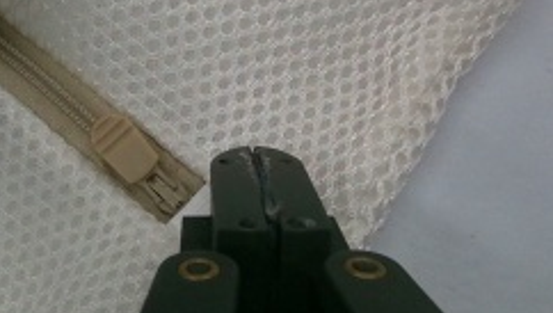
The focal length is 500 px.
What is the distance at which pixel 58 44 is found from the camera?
4.57 inches

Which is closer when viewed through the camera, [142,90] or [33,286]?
[33,286]

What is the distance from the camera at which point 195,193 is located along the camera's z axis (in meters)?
0.101

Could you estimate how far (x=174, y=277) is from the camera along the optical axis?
66mm

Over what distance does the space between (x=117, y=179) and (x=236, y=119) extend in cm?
2.9

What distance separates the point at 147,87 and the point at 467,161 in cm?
7.6

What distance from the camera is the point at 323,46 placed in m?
0.118

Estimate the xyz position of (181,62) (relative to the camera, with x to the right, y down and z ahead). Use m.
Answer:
(-0.022, -0.022, 0.115)

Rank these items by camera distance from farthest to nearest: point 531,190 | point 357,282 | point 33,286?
point 531,190 → point 33,286 → point 357,282

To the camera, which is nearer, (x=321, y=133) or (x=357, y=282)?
(x=357, y=282)

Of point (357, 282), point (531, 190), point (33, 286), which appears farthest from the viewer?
point (531, 190)

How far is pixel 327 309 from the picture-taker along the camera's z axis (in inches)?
2.67

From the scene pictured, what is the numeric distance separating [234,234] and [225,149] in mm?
33

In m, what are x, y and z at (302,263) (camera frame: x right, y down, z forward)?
(0.004, 0.016, 0.073)

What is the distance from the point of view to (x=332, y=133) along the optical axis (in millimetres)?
105

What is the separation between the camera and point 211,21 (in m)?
0.116

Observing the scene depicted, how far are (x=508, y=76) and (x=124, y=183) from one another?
9.4cm

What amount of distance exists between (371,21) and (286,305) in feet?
0.242

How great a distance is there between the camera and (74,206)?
0.097 metres

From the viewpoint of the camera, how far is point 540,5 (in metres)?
0.134

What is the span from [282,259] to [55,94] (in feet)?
0.240

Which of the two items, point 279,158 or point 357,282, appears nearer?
point 357,282

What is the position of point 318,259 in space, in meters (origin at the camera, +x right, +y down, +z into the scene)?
(0.006, 0.015, 0.073)
